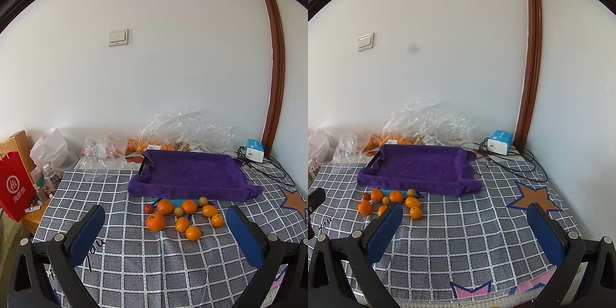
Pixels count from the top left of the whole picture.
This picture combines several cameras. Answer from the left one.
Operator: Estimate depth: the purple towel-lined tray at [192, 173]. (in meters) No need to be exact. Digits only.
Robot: 0.48
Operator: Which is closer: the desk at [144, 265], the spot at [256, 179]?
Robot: desk at [144, 265]
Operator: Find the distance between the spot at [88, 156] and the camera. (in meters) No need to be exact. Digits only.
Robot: 0.50
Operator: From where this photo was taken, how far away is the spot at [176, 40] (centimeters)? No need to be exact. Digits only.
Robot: 48
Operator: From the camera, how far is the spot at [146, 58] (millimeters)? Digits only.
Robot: 530
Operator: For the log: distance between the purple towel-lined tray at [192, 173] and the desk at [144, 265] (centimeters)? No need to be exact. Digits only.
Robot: 34
